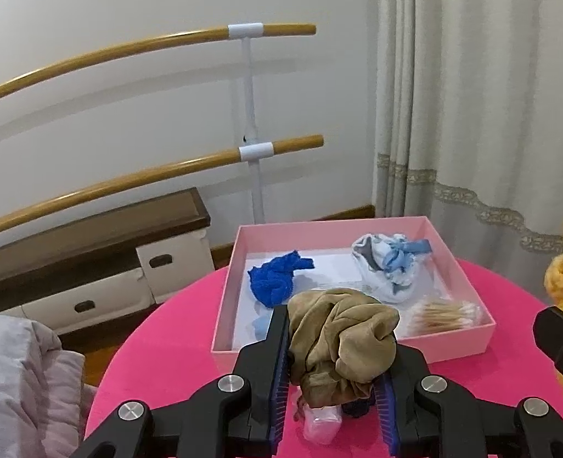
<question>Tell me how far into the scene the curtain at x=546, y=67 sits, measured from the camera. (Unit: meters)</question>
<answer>It's roughly 0.706 meters from the lens.</answer>
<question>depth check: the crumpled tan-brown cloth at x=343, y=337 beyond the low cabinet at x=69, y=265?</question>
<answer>No.</answer>
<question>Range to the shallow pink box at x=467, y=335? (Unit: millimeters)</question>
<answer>The shallow pink box at x=467, y=335 sits about 282 millimeters away.</answer>
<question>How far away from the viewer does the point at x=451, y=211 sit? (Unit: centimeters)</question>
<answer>About 128.5 centimeters from the camera.</answer>
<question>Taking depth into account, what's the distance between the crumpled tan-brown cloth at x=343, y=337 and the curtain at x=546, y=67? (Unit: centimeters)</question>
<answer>Best guess: 108.6 centimeters.</answer>
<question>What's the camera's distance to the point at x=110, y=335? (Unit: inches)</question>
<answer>Roughly 56.3 inches.</answer>
